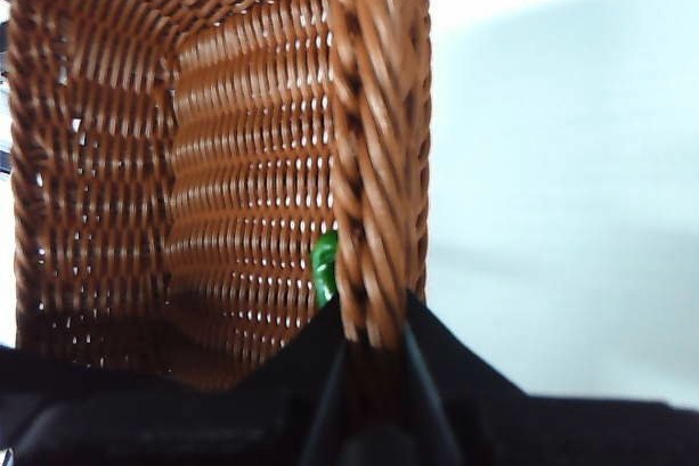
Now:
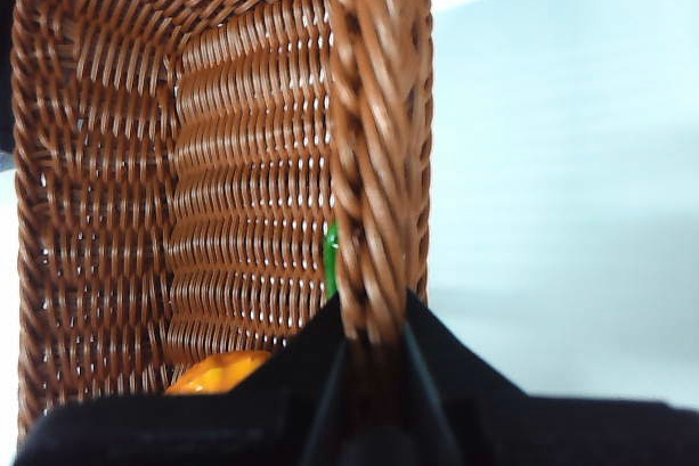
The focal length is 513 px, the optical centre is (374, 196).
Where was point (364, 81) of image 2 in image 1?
moved
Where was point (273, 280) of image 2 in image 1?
moved
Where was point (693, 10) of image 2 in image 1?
out of view
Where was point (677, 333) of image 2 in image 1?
out of view
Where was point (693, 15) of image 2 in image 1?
out of view
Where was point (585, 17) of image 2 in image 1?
out of view
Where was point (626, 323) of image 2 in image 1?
out of view
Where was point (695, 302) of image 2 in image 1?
out of view
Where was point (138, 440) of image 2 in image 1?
on the gripper
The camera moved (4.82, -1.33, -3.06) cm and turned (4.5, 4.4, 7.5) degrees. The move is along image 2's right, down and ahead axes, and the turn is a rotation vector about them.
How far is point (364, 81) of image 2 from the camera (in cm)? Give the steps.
In image 1: it moved, so can't triangulate
Estimated depth ≈ 10.5 cm
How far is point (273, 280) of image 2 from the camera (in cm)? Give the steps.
In image 1: it moved, so can't triangulate
Estimated depth ≈ 21.4 cm
